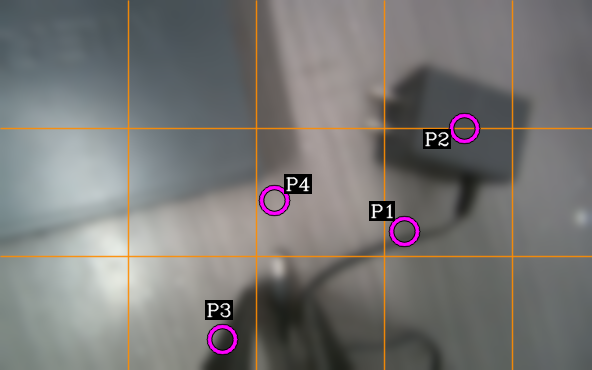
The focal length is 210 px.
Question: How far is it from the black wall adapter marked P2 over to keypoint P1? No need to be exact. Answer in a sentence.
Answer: From the black wall adapter marked P2 to keypoint P1 it is 5 centimeters.

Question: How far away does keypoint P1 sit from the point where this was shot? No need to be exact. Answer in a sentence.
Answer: The depth of keypoint P1 is 11 centimeters.

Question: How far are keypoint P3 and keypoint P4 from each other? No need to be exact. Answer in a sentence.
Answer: A straight line from keypoint P3 to keypoint P4 would be 5 centimeters long.

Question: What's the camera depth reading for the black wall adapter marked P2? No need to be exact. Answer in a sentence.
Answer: The z-distance from the camera to the black wall adapter marked P2 is 8 centimeters.

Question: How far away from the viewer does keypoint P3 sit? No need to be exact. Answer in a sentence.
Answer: By my estimate, keypoint P3 is 6 centimeters from the camera.

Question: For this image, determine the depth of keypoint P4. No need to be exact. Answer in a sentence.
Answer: The range from the camera to keypoint P4 is 10 centimeters.

